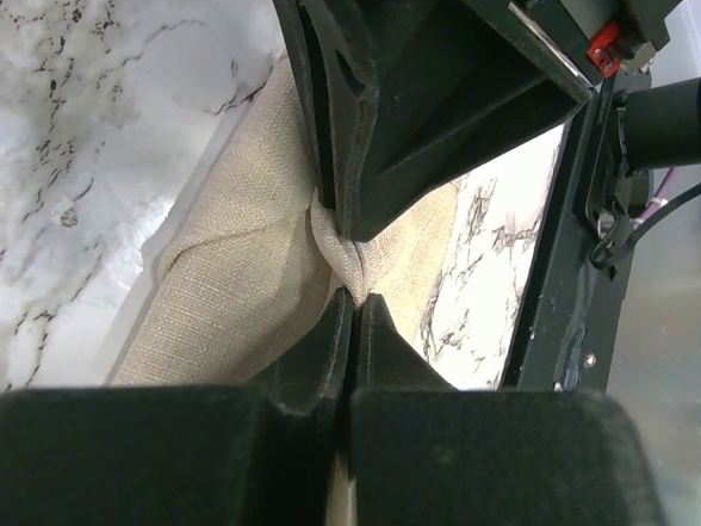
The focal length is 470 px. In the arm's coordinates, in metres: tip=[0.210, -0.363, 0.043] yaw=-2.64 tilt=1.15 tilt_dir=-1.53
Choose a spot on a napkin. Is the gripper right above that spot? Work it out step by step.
Napkin: pixel (240, 299)
Going straight down, the gripper lands at: (314, 301)
Error right in the image: about -0.033 m
Error up in the image: about 0.002 m
Image right, in the arm's axes = (cos(yaw), sin(yaw)) = (cos(-2.64), sin(-2.64)) = (-0.877, -0.481)
Image up, in the arm's axes = (-sin(yaw), cos(yaw)) = (0.481, -0.877)
Move = error right * image right + error up * image up = -0.033 * (-0.877, -0.481) + 0.002 * (0.481, -0.877) = (0.030, 0.014) m
Goal = tip + move = (0.210, -0.363) + (0.030, 0.014) = (0.240, -0.349) m
Distance to move = sqrt(0.030^2 + 0.014^2) = 0.033 m
Lined up (within 0.02 m)? 0.033 >= 0.02, so no
